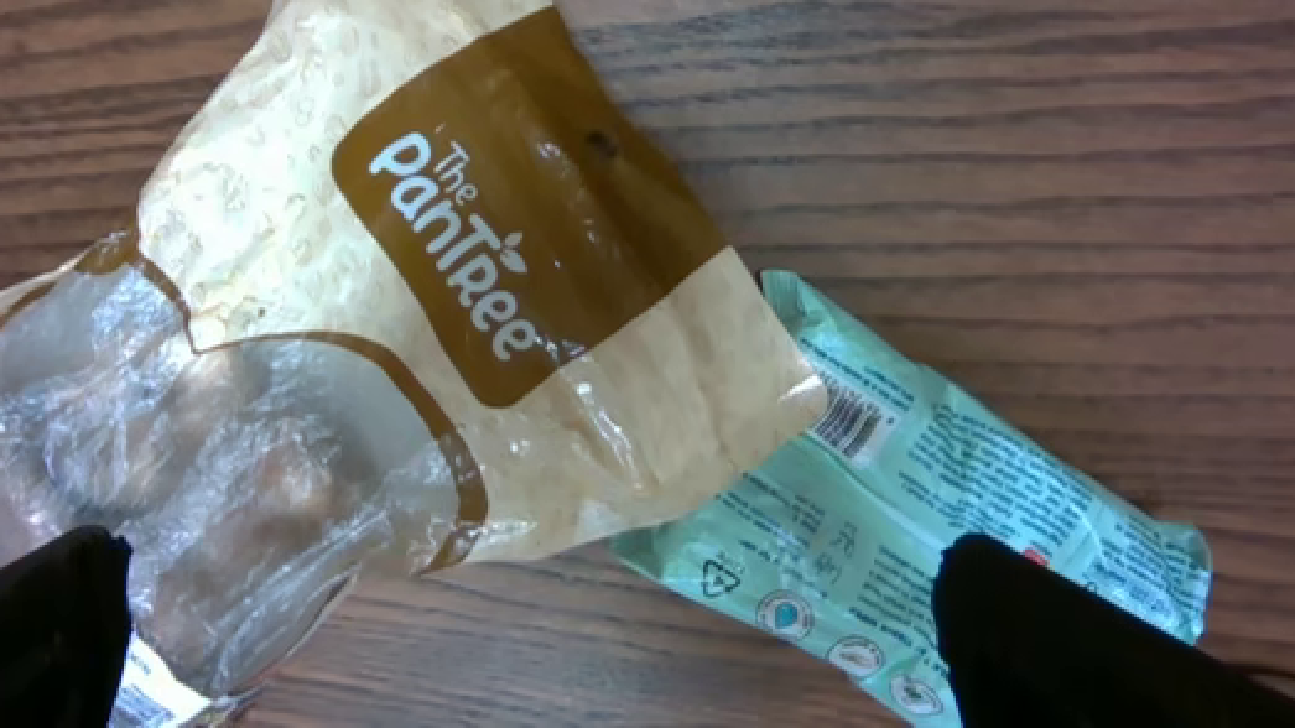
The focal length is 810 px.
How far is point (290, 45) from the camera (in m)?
0.173
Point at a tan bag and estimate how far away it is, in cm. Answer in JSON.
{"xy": [486, 258], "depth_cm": 16.7}
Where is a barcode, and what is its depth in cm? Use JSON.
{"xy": [840, 419], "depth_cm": 18.1}
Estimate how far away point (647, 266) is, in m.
0.172
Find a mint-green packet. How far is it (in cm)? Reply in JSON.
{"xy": [957, 506], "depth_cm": 17.9}
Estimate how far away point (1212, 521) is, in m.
0.197
